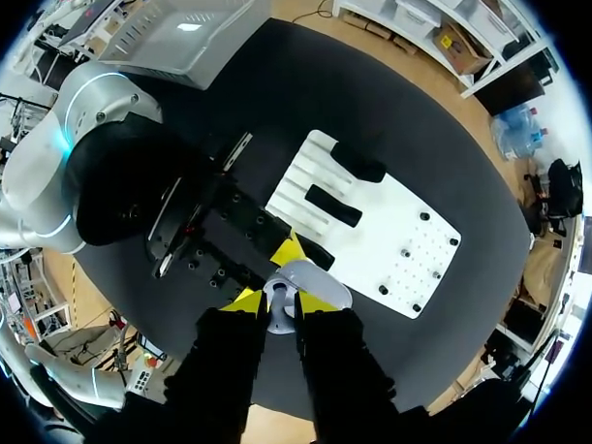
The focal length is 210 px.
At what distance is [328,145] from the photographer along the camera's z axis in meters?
0.25

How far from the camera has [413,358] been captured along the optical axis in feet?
0.93

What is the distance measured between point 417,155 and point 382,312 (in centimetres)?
24.3

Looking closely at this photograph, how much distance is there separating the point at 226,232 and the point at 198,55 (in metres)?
0.24

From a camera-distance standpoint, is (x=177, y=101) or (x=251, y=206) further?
(x=177, y=101)

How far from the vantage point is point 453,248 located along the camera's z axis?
26.1 cm

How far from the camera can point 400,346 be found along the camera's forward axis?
280mm

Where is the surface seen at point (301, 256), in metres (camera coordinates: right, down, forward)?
(0.004, 0.021, 0.124)

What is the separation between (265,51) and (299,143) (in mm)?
179

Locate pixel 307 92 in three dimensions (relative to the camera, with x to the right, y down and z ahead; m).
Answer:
(0.018, -0.184, 0.250)

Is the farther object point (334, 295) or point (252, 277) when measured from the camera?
point (252, 277)

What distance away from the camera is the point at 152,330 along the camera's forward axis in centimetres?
27.6

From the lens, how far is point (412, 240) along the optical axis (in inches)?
10.25

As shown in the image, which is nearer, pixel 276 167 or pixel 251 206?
pixel 251 206

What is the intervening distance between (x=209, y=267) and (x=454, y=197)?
1.163ft

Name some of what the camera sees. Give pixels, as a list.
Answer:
- small white earbud (278, 317)

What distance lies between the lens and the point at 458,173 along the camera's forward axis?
258mm

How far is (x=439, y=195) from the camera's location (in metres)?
0.26
